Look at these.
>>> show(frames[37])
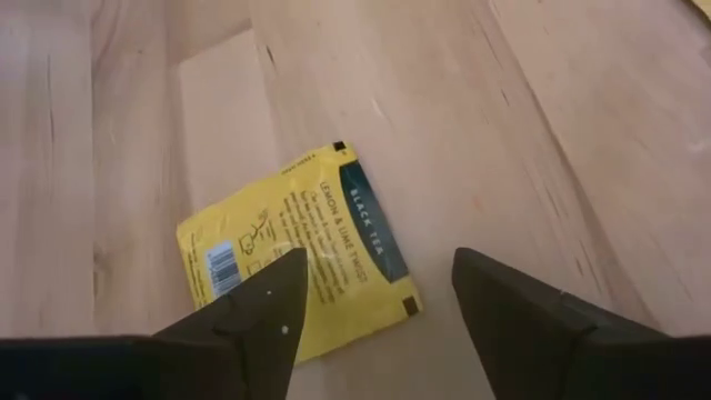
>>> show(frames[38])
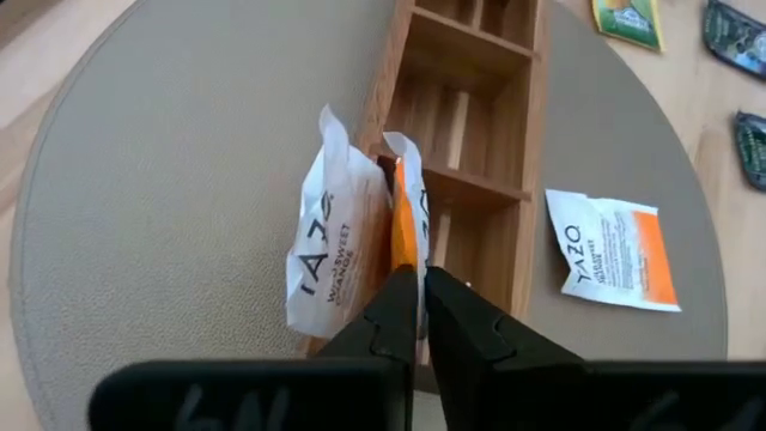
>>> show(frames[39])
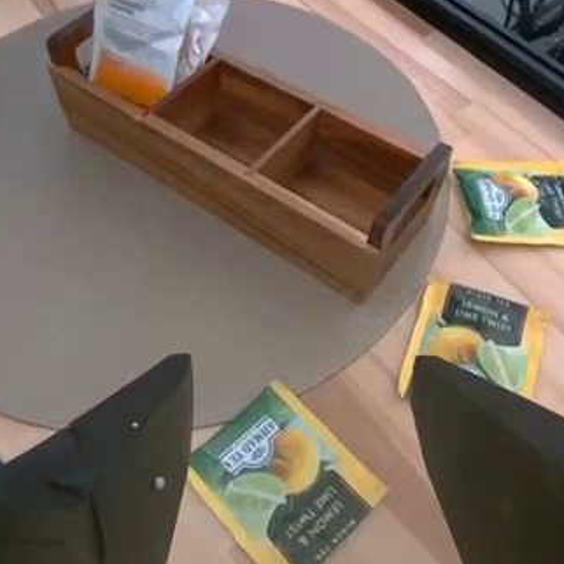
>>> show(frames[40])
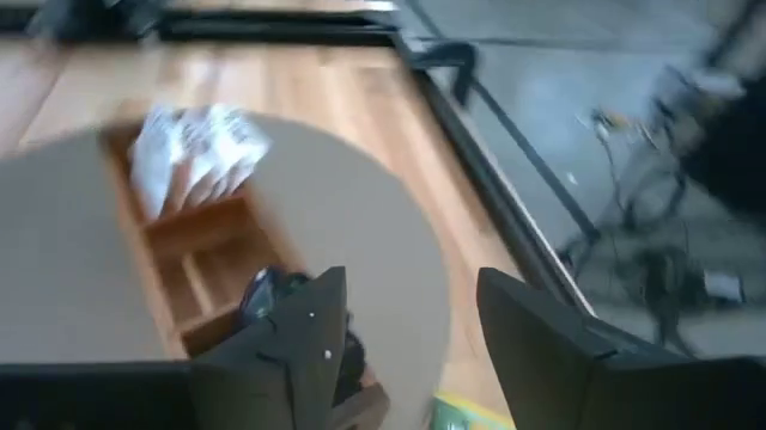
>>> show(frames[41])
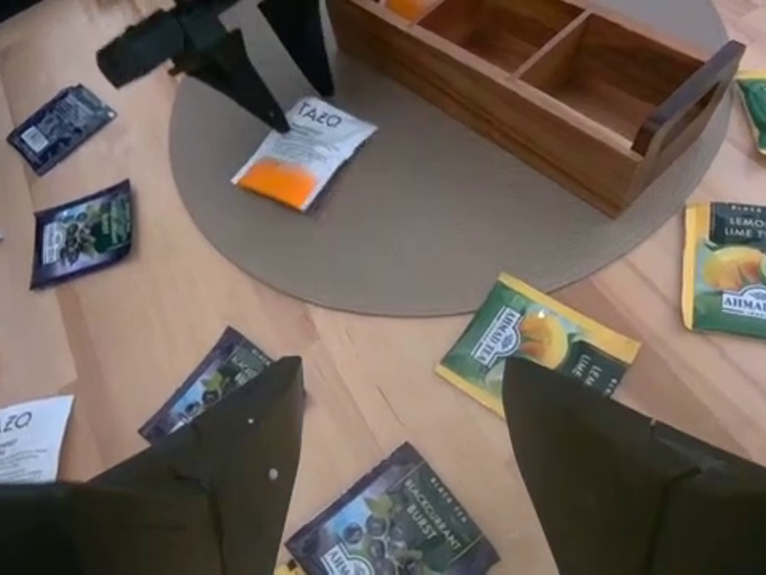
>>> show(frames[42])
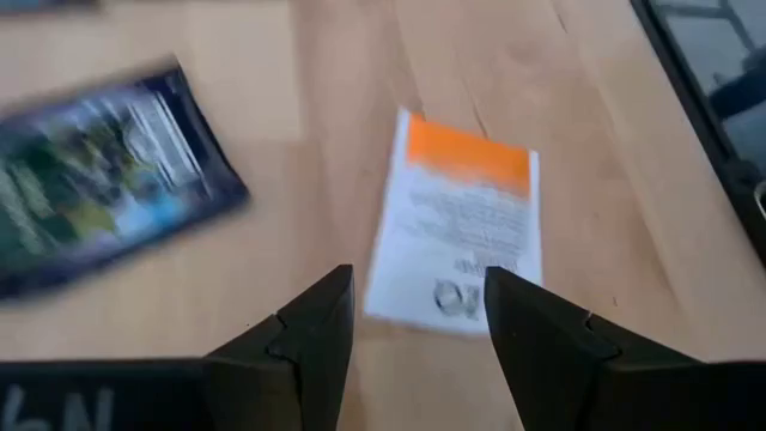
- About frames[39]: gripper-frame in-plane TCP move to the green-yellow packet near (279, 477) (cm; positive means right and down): 0, 12
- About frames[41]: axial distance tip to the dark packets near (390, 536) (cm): 9
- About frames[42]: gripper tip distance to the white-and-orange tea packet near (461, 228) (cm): 5
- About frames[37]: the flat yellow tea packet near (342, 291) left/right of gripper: left
